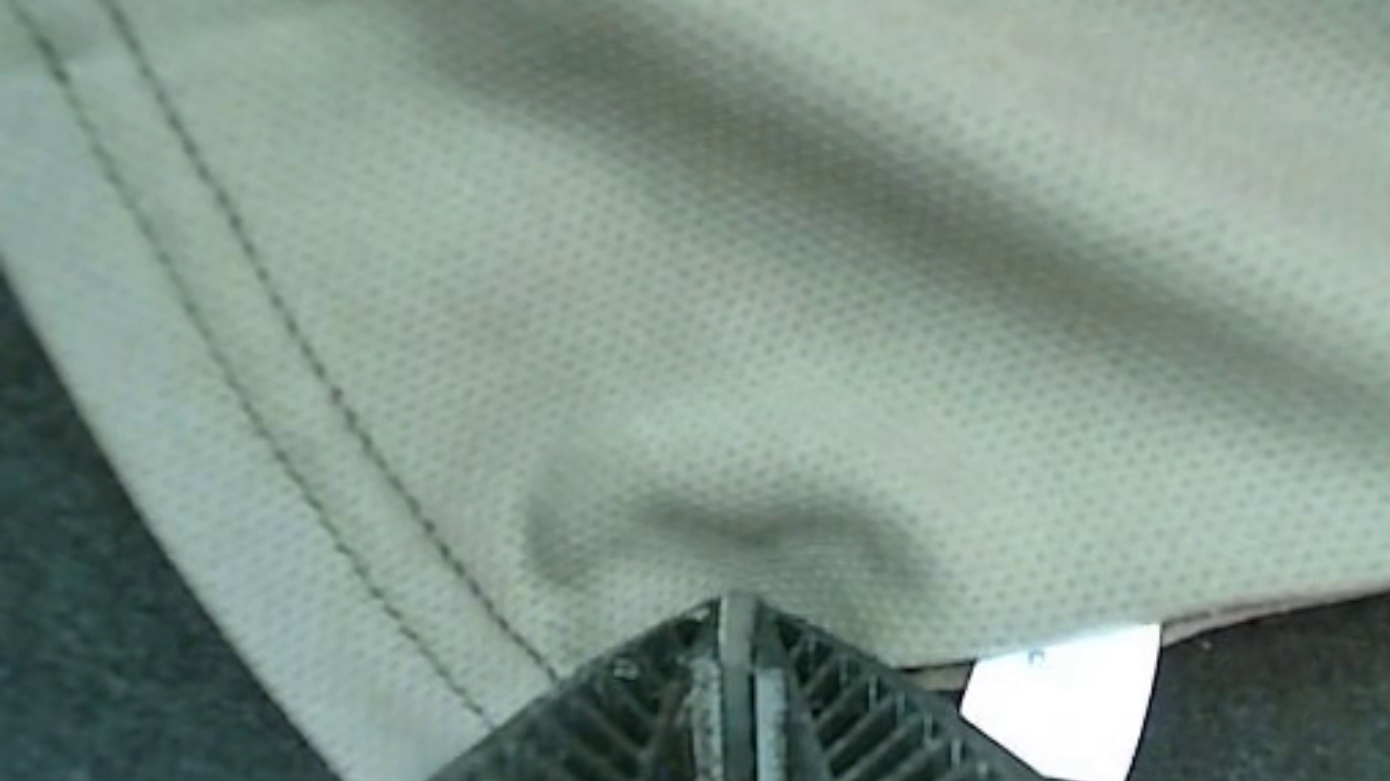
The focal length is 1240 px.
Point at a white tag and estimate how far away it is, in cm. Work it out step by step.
Position in the image: (1070, 705)
Edges: (970, 673), (1145, 710)
Apparent span = sqrt((1145 - 970)^2 + (710 - 673)^2) = 179 px
Actual span ≈ 2.3 cm
Distance = focal length * actual span / apparent span = 1240 * 2.3 / 179 = 15.9 cm
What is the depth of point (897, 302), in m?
0.150
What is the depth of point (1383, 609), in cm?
15.2
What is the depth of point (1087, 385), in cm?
15.0
